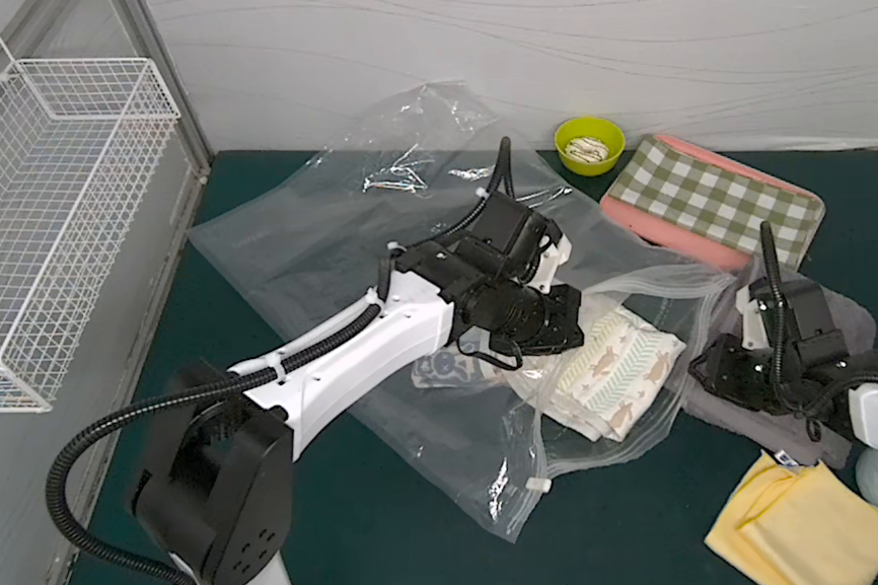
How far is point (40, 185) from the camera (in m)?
0.77
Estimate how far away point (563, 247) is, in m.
0.83
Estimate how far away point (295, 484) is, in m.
0.48
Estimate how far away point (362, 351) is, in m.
0.54
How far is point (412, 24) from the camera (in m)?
1.06
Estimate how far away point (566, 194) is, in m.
1.12
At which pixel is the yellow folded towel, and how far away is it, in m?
(809, 535), 0.840 m
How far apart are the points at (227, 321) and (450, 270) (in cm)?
55.3
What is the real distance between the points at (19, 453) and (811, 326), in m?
0.86
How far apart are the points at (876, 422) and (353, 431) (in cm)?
59.3
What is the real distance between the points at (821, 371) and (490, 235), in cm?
32.7
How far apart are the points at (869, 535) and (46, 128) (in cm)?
102.4
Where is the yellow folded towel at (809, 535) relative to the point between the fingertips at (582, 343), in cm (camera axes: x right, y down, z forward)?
25.7, 21.7, -0.9
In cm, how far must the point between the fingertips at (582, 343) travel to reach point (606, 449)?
15.3
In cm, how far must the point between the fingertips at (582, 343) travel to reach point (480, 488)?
20.0
